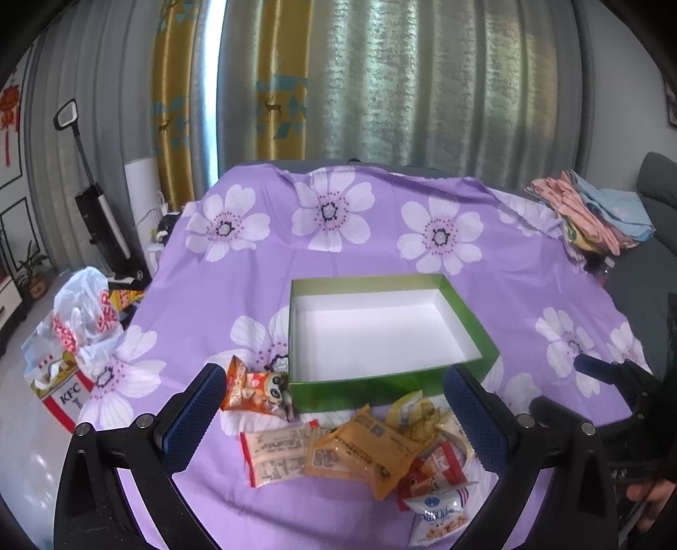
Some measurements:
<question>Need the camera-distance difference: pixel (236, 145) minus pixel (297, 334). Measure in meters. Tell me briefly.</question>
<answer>Approximately 0.528 metres.</answer>
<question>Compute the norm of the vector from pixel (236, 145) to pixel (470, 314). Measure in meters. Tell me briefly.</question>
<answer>approx 1.082 metres</answer>
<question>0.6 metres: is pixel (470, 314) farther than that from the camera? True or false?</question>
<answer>false</answer>
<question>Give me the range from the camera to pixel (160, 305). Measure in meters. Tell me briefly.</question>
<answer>0.437 metres from the camera.</answer>
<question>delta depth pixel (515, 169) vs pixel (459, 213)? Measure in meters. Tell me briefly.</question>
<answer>Roughly 0.314 metres.</answer>
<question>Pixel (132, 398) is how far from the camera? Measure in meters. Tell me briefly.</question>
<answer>0.270 metres.</answer>
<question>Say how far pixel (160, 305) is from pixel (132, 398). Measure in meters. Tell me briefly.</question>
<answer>Around 0.218 metres, point to point.</answer>
